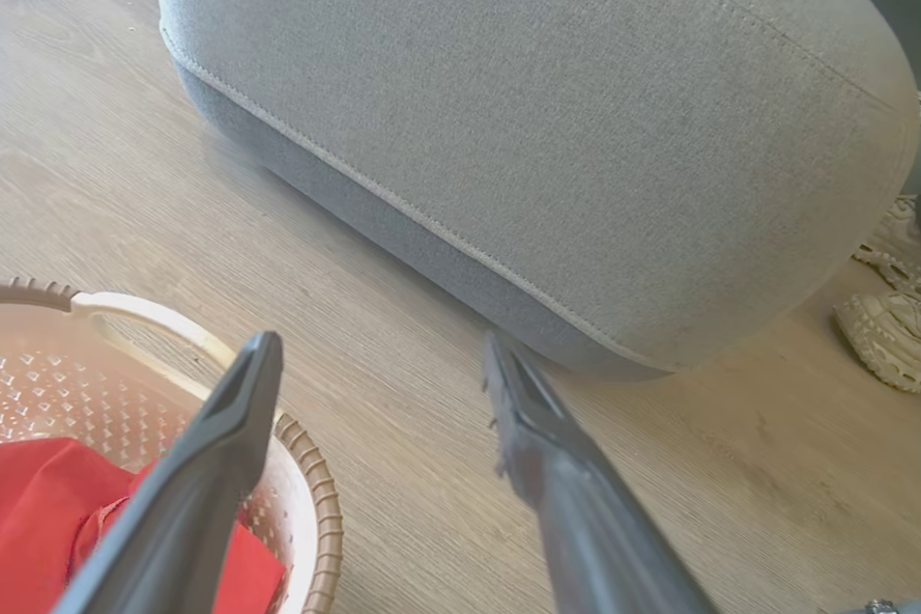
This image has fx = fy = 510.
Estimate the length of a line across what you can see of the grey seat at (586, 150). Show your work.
True size ≈ 48.7 cm
Endpoints: (252, 150), (914, 150)
Apparent size = 914 − 252 = 662 px
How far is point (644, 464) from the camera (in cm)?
48.7
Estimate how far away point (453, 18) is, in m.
0.322
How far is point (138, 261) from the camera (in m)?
0.444
